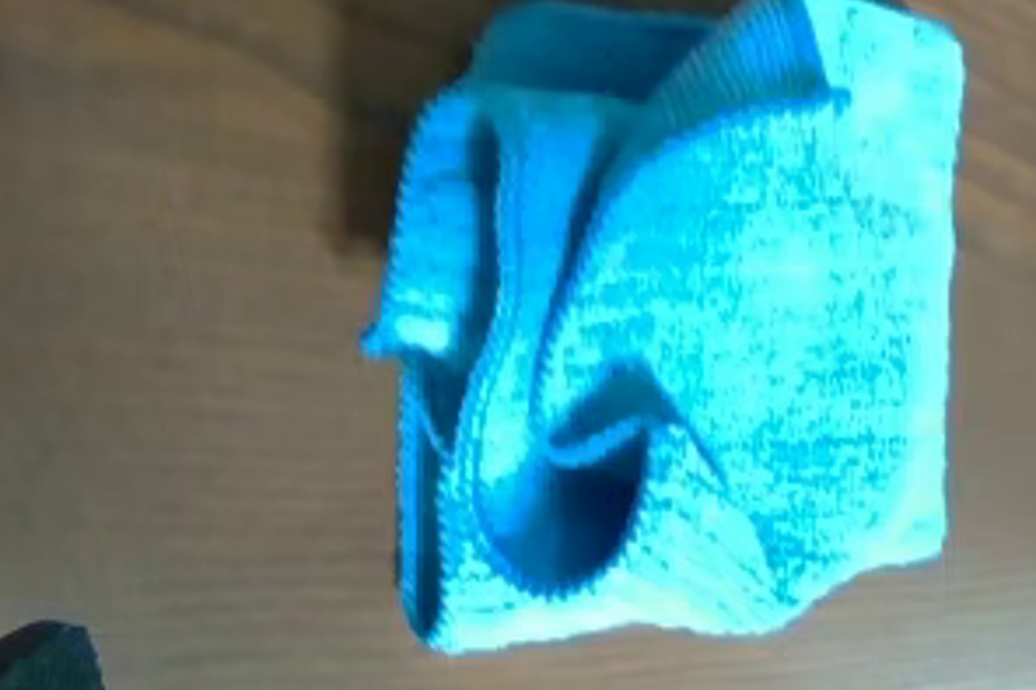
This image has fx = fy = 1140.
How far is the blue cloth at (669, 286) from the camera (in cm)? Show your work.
Physical size ≈ 12.4 cm
Edges: (653, 14), (691, 629)
Size in the image = sqrt((691 - 653)^2 + (629 - 14)^2) = 616 px
Distance from the camera = focal length * physical size / size in the image = 1140 * 12.4 / 616 = 22.9 cm
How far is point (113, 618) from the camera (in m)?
0.20
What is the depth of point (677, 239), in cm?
20.7
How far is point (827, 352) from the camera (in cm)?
23.7
